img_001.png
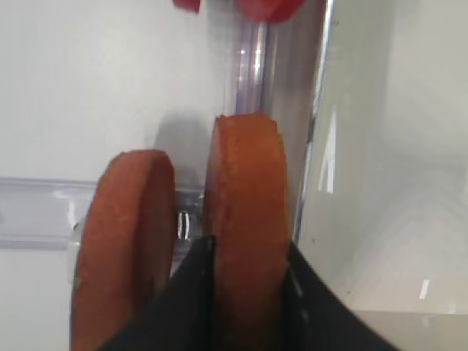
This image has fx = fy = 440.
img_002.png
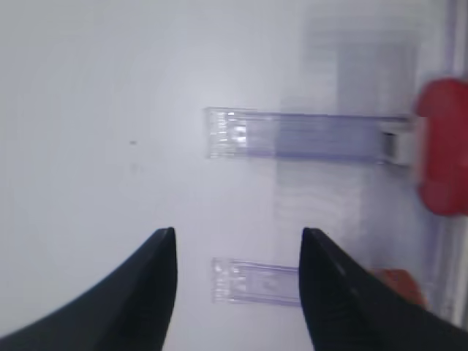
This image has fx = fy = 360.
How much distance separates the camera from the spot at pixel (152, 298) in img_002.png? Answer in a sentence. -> The z-distance from the camera to the spot at pixel (152, 298) in img_002.png is 9.3 centimeters.
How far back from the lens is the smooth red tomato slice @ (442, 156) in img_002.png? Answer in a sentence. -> From the look of it, the smooth red tomato slice @ (442, 156) in img_002.png is 19.3 centimeters from the camera.
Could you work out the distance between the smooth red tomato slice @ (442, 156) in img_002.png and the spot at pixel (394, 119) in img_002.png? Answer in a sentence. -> Taking depth into account, the smooth red tomato slice @ (442, 156) in img_002.png and the spot at pixel (394, 119) in img_002.png are 7.1 centimeters apart.
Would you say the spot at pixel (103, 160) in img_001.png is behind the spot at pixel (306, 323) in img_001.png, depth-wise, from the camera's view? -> Yes.
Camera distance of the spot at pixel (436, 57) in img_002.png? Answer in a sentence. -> From the lens, the spot at pixel (436, 57) in img_002.png is about 24.6 centimeters away.
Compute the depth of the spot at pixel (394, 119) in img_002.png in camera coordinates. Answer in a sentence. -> The distance between the lens and the spot at pixel (394, 119) in img_002.png is 25.9 centimeters.
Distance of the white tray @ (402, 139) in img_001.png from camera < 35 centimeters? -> Yes.
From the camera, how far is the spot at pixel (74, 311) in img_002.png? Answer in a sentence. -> Relative to the camera, the spot at pixel (74, 311) in img_002.png sits at a depth of 7.1 centimeters.
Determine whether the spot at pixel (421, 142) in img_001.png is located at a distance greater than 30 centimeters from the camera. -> No.
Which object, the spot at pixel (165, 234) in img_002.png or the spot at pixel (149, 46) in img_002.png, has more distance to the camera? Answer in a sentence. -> Seen from the camera, of the spot at pixel (165, 234) in img_002.png and the spot at pixel (149, 46) in img_002.png the further one is the spot at pixel (149, 46) in img_002.png.
